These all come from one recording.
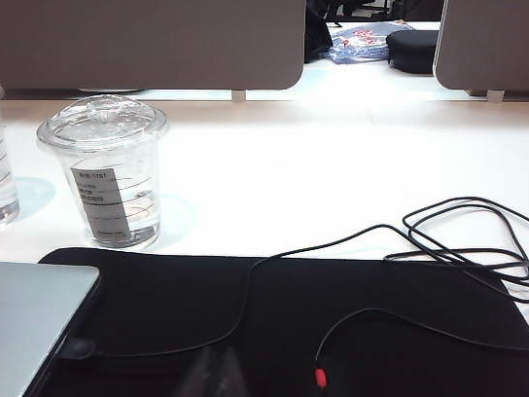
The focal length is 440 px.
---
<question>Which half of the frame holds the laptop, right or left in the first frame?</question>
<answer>left</answer>
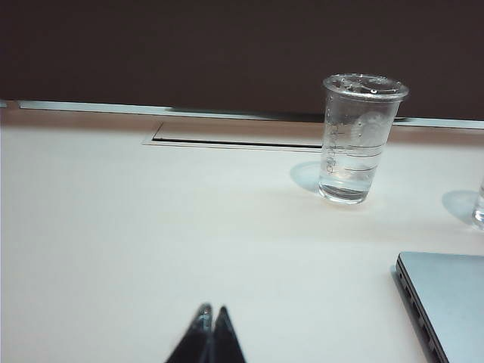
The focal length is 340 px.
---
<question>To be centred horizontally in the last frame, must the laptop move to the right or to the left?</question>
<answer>left</answer>
